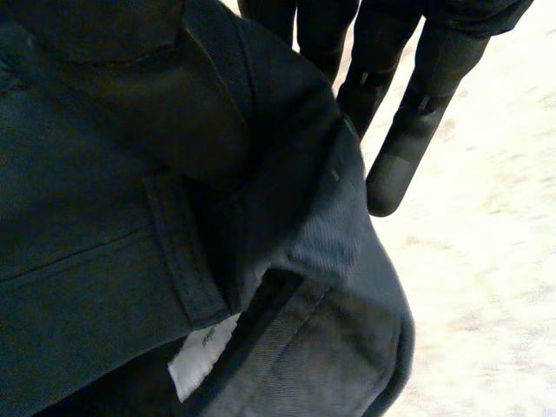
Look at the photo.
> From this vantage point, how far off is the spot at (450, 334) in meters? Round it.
0.49 meters
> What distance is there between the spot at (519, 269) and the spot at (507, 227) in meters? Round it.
0.06 meters
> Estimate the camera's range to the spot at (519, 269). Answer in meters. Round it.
0.47 meters
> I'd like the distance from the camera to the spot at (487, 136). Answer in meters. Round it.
0.48 meters
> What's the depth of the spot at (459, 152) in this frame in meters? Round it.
0.49 meters
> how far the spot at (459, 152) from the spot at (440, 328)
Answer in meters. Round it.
0.26 meters
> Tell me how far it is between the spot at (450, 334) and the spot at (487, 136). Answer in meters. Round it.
0.29 meters
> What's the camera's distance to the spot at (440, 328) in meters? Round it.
0.49 meters
